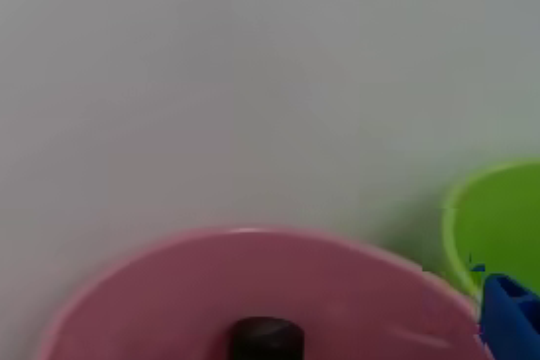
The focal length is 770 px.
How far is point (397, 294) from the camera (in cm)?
29.8
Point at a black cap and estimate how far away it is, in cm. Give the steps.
Location: (256, 355)
Endpoints: (228, 358), (303, 358)
Span in pixels = 303 - 228 = 75 px
Actual span: about 2.9 cm
Depth = focal length * actual span / span in pixels = 770 * 2.9 / 75 = 29.8 cm
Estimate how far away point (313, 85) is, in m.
0.320
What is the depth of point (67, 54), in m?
0.271
